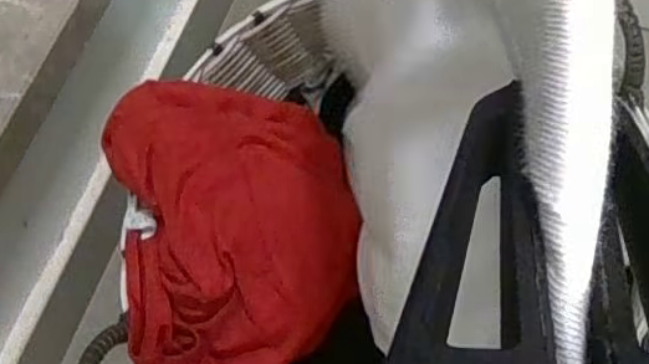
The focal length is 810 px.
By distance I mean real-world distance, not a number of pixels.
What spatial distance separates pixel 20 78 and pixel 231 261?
0.276 meters

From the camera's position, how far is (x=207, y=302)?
522 millimetres

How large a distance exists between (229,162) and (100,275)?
0.430 meters

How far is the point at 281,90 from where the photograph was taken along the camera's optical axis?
677 millimetres

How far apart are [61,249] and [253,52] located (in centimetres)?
33.5

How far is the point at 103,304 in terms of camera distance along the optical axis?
2.967 feet

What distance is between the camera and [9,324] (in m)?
0.801

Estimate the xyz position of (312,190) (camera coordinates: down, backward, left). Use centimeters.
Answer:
(0.5, -52.4, 0.5)

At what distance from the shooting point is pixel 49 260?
83.0 cm

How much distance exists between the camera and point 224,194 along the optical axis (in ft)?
1.727

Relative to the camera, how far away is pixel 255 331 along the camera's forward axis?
520mm

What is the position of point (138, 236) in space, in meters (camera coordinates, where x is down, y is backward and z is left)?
(0.035, -0.557, 0.117)

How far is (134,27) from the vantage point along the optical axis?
0.844 m

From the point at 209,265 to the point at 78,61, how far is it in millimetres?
329

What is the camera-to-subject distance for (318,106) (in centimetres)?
67.7

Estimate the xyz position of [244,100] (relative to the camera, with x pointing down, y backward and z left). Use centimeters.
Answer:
(-5.4, -54.4, 5.0)

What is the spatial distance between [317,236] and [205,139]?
94 mm
